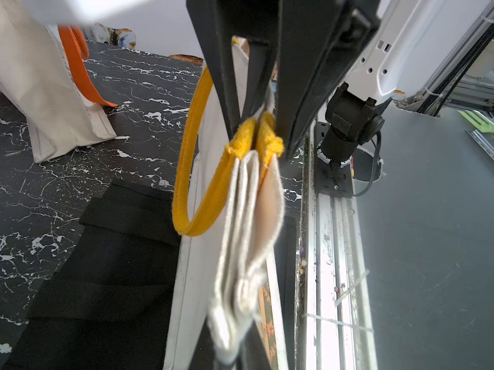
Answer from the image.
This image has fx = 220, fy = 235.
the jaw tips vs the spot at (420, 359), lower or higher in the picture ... higher
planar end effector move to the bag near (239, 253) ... 0 centimeters right, 3 centimeters up
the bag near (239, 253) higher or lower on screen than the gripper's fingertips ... higher
